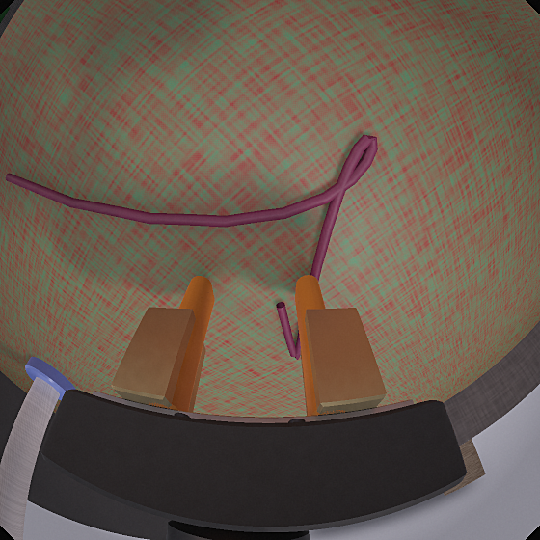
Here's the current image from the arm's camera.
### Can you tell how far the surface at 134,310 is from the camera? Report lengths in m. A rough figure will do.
0.14

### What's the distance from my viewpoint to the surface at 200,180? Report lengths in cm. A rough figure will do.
10

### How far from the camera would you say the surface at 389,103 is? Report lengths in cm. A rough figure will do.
8

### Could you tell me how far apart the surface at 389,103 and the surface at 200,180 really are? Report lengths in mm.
102

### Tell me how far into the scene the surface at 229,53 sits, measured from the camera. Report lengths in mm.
69

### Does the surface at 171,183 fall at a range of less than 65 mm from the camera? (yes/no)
no

